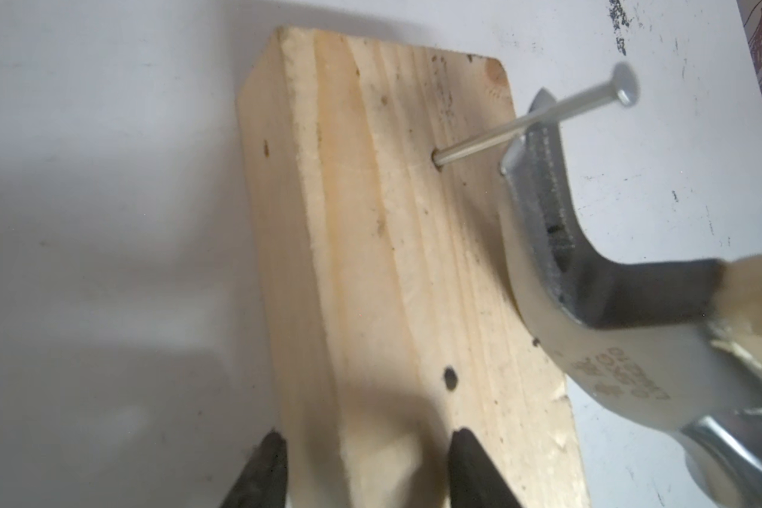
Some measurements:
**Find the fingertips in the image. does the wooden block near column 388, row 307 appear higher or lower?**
higher

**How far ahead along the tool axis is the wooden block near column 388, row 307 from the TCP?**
1.3 centimeters

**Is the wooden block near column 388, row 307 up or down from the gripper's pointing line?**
up

